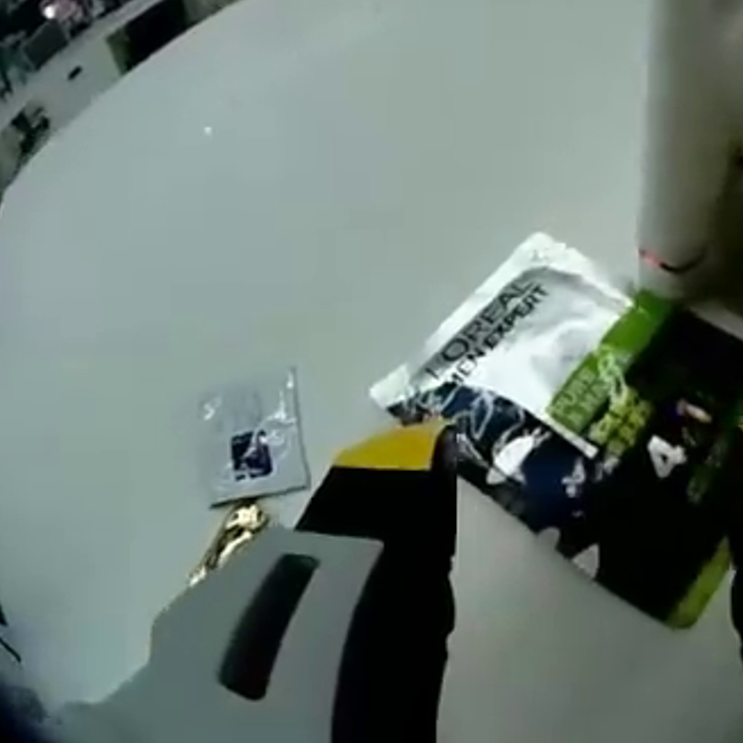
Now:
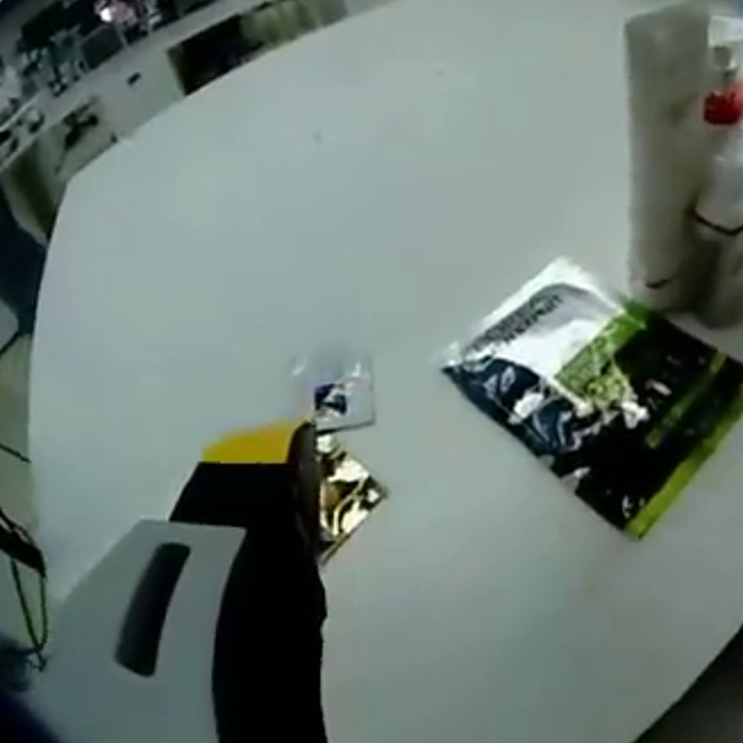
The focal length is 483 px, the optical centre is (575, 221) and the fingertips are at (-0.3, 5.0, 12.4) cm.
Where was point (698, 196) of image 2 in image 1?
out of view
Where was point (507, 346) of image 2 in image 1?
[475, 367]
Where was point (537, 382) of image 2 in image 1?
[522, 419]
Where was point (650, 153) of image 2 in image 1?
[685, 64]
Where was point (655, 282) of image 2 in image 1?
[680, 264]
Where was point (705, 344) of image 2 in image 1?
out of view
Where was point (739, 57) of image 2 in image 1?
out of view
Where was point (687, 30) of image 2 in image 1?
out of view
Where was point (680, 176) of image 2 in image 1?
[721, 104]
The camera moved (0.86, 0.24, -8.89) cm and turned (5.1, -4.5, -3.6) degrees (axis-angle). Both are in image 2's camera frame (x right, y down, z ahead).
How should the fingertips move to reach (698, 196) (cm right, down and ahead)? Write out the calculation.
Same point in image 1: out of view, so can't triangulate
Depth by eye ≈ 23.9 cm
Right of the camera = (x - centre x) × depth / focal length = (698 - 575) × 23.9 / 483 = 6.1 cm
Down from the camera = (y - centre y) × depth / focal length = (196 - 221) × 23.9 / 483 = -1.2 cm
Offset = (right, down, depth) - fingertips = (6.1, -1.2, 23.9) - (-0.3, 5.0, 12.4) = (6.4, -6.2, 11.5) cm
Is that point where the fingertips would close? no
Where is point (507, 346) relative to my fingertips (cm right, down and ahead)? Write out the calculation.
Same point in image 1: (475, 367)
Lens distortion: small
With the camera's turn undone = (475, 367) rotated by (-5.1, 4.5, 3.6) degrees = (501, 407)
Shift in y = 407 - 346 = 61 px
Pixels from centre = 407 - 221 = 186 px
Depth = (focal length × move down - pixels from centre × move ahead) / shift = (483 × 0.24 - 186 × (-8.89)) / 61 = (115.92 - (-1653.54)) / 61 = 1769.46 / 61 = 29.0 cm
Right of the camera ≈ -4.2 cm
Down from the camera ≈ 7.7 cm
Offset = (right, down, depth) - fingertips = (-4.2, 7.7, 29.0) - (-0.3, 5.0, 12.4) = (-3.9, 2.7, 16.6) cm
Is that point where the fingertips would close? no
